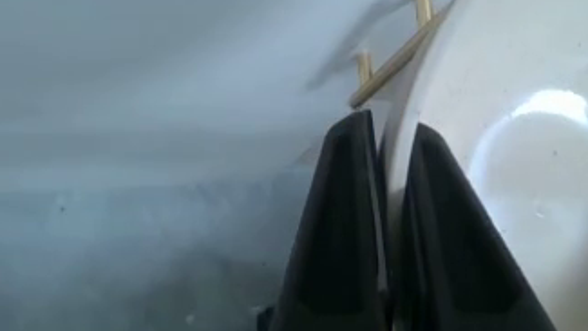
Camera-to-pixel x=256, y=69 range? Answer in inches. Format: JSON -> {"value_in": 15.1}
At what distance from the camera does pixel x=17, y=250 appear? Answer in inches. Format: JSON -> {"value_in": 33.6}
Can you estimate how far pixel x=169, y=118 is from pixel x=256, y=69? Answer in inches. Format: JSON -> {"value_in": 4.7}
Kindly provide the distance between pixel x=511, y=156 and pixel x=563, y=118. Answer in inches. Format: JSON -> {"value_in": 0.7}
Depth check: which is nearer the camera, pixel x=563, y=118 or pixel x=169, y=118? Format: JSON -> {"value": "pixel x=563, y=118"}
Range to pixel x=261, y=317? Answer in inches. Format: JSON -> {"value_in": 36.1}
